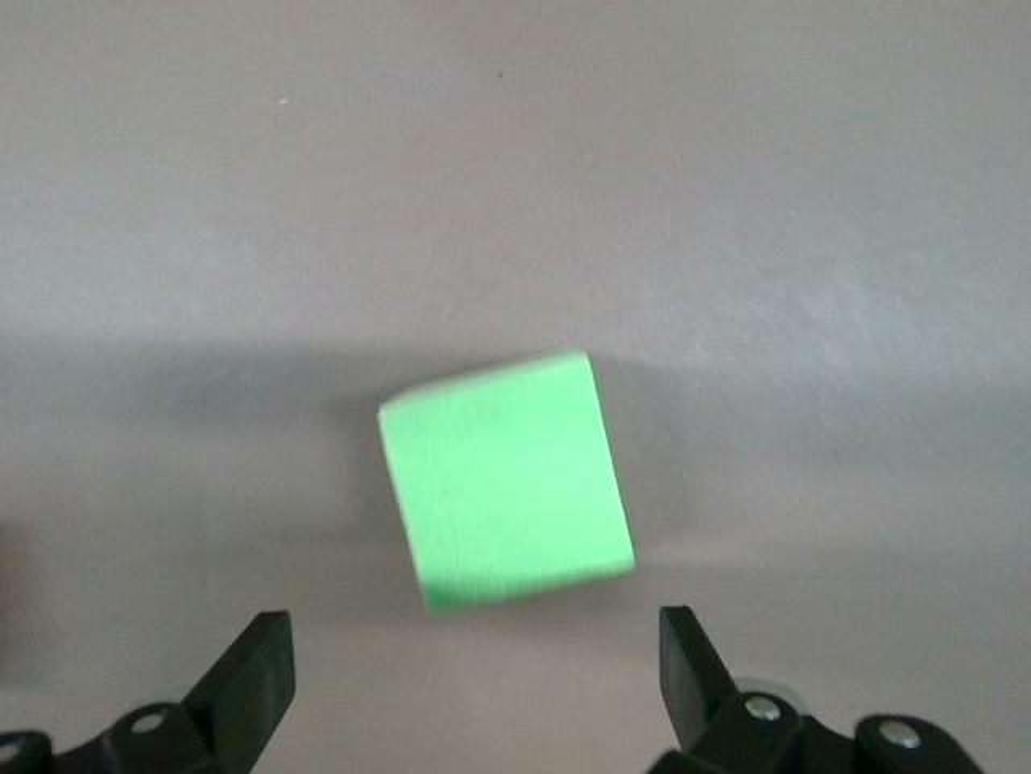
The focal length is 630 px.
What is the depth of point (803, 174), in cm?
22.1
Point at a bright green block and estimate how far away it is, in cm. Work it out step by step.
Pixel: (500, 460)
Opposite edges: (399, 506), (610, 458)
Size in pixels = sqrt((610 - 399)^2 + (506 - 458)^2) = 216 px
Real size: about 6.5 cm
Depth = focal length * real size / size in pixels = 630 * 6.5 / 216 = 19.0 cm
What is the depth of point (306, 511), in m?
0.236
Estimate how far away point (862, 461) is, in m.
0.226
